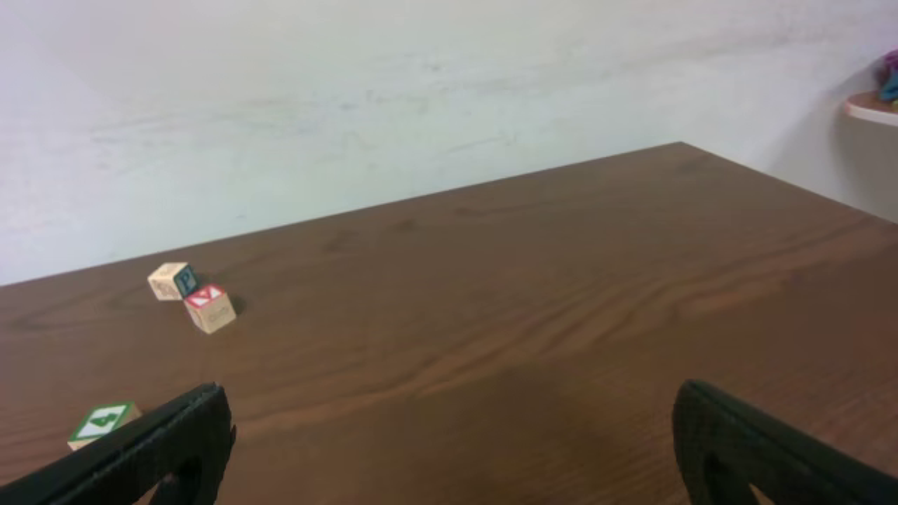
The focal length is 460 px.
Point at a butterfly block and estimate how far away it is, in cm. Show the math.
Position in the image: (211, 307)
Edges: (199, 289), (221, 325)
Apparent size = sqrt((221 - 199)**2 + (325 - 289)**2) = 42 px
True size ~ 3.9 cm
Depth = focal length * true size / apparent size = 460 * 3.9 / 42 = 42.7 cm
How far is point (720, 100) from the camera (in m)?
0.682
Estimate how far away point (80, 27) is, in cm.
48.0
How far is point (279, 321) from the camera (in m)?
0.429
